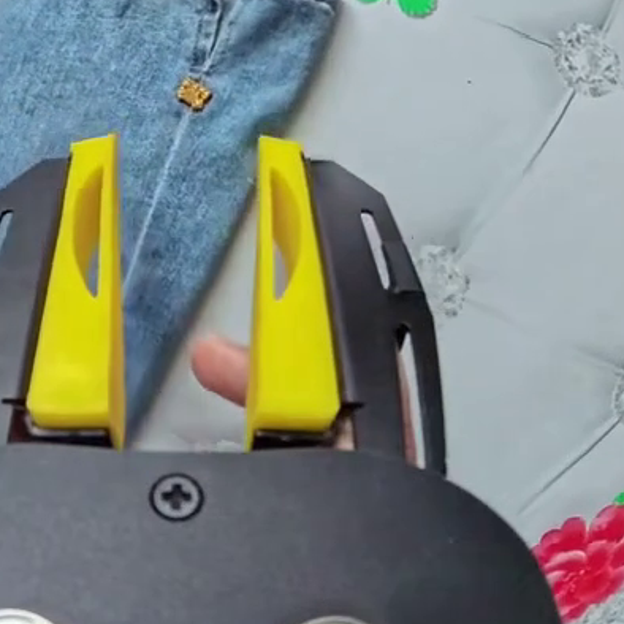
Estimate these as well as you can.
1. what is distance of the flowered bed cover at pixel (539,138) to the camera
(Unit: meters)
0.193m
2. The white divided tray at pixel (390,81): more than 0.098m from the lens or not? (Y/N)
not found
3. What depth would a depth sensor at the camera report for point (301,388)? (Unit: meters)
0.073m
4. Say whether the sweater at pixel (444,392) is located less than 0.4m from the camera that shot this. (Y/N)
no sweater visible
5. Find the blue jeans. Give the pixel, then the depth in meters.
(34,91), 0.207m
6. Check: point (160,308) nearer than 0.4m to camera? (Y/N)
Y
